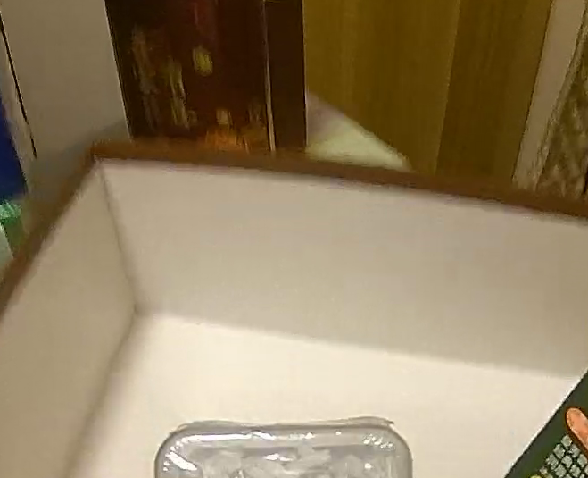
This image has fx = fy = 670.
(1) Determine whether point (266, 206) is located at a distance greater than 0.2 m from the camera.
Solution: Yes
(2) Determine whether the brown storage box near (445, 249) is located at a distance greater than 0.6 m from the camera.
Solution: No
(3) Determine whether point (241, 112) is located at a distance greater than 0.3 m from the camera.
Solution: Yes
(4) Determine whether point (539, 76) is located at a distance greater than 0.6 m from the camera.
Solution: Yes
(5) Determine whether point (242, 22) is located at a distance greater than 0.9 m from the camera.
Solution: No
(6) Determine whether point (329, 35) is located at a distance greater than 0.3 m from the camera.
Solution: Yes
